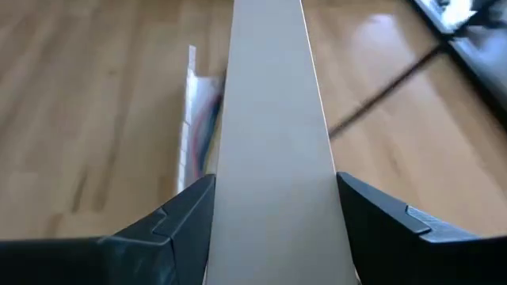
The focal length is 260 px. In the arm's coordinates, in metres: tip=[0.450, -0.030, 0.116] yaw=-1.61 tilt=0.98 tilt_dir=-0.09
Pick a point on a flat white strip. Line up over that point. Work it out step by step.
Flat white strip: at (273, 142)
Going straight down, the gripper lands at: (278, 187)
Offset right in the image ~ -0.004 m
Offset up in the image ~ 0.014 m
Image right, in the arm's axes = (cos(yaw), sin(yaw)) = (cos(-1.61), sin(-1.61)) = (-0.039, -0.999)
Image up, in the arm's axes = (-sin(yaw), cos(yaw)) = (0.999, -0.039)
Move = offset right * image right + offset up * image up = -0.004 * (-0.039, -0.999) + 0.014 * (0.999, -0.039) = (0.014, 0.003) m
Goal = tip + move = (0.450, -0.030) + (0.014, 0.003) = (0.464, -0.027) m
Distance to move = sqrt(0.014**2 + 0.003**2) = 0.014 m
Lined up to begin with (within 0.02 m)? 0.014 < 0.02, so yes
